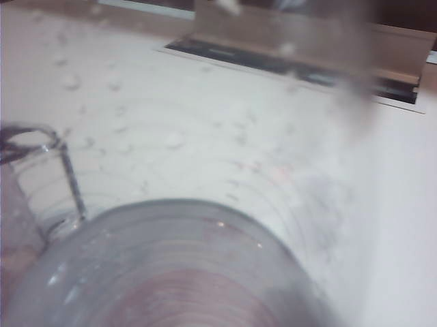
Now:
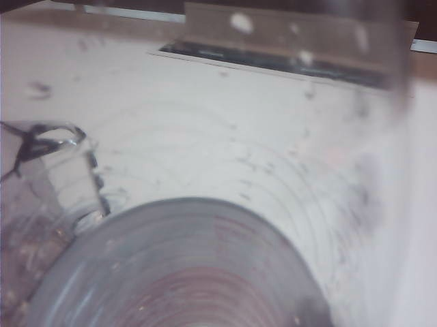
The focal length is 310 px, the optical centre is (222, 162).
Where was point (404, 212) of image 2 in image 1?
[399, 239]
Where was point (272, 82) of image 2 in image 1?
[276, 87]
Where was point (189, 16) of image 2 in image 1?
[198, 13]
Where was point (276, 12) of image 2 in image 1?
[287, 14]
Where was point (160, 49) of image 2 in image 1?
[165, 46]
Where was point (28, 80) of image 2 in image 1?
[30, 70]
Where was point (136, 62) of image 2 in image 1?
[140, 58]
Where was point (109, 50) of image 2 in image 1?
[115, 44]
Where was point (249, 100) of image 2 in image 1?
[250, 105]
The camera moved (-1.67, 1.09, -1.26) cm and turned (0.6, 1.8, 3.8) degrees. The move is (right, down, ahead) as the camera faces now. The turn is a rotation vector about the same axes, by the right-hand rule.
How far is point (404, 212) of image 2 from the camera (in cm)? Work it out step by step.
Match in image 1: (399, 239)
Lens distortion: small
Without the rotation = (399, 239) rotated by (-0.6, -1.8, -3.8) degrees = (391, 230)
Shift in y = 230 - 212 = 18 px
Pixels from centre = 230 - 162 = 68 px
Depth = (focal length × move down - pixels from centre × move ahead) / shift = (310 × 1.09 - 68 × (-1.26)) / 18 = (337.9 - (-85.68)) / 18 = 423.58 / 18 = 23.5 cm
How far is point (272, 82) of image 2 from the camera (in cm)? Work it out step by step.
Match in image 1: (276, 87)
Lens distortion: small
Without the rotation = (276, 87) rotated by (-0.6, -1.8, -3.8) degrees = (261, 88)
Shift in x = 261 - 272 = -11 px
Pixels from centre = 261 - 222 = 39 px
Depth = (focal length × move right - pixels from centre × move ahead) / shift = (310 × (-1.67) - 39 × (-1.26)) / (-11) = (-517.7 - (-49.14)) / (-11) = -468.56 / (-11) = 42.6 cm
